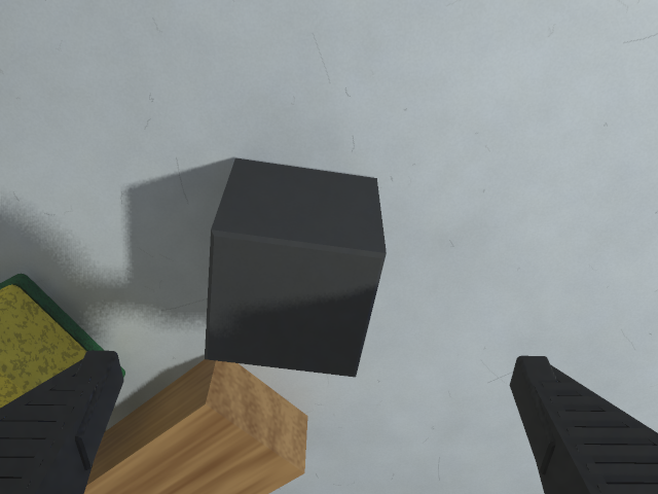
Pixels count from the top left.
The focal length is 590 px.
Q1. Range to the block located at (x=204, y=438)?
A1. Around 22.7 centimeters.

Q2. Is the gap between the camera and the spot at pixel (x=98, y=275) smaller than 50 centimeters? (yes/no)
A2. yes

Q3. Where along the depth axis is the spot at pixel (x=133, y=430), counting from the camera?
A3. 24.8 centimeters or so.

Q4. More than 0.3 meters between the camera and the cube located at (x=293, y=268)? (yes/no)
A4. no

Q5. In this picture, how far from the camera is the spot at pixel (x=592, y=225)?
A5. Around 20.7 centimeters.

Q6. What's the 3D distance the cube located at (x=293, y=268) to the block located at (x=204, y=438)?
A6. It's about 10.2 centimeters.

